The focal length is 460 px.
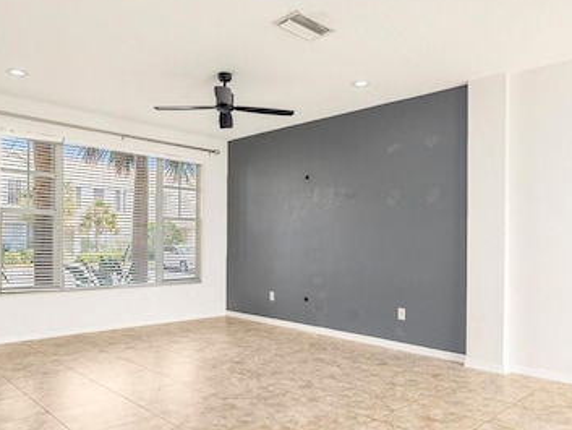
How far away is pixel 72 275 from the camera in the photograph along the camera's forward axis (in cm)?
553

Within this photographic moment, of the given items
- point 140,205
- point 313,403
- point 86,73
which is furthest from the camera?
point 140,205

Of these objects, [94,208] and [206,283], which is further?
[206,283]

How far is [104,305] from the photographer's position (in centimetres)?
576

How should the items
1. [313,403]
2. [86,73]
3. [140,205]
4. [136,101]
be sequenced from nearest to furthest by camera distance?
[313,403] < [86,73] < [136,101] < [140,205]

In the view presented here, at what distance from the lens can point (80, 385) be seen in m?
3.57

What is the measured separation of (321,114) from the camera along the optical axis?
19.0 ft

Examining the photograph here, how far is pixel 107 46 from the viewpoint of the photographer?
3.74 m

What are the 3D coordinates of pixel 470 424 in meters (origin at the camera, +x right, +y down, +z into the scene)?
(1.20, 1.37, 2.92)

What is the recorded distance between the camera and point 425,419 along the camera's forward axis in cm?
300

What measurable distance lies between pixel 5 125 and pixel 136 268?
2.31 metres

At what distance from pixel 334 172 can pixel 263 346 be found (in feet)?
7.55

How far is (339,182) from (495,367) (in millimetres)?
2698

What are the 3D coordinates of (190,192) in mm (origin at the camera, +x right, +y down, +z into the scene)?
(-1448, -322, 6897)

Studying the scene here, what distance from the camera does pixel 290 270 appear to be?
6.23 meters

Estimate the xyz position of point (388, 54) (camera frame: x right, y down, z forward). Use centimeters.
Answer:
(84, -132, 391)

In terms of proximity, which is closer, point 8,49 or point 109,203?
point 8,49

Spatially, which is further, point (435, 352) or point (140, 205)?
point (140, 205)

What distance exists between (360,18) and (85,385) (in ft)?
11.4

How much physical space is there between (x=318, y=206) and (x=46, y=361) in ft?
11.6

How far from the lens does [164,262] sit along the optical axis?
21.3ft

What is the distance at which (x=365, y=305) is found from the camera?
17.6ft

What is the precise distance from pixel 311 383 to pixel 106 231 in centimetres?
353
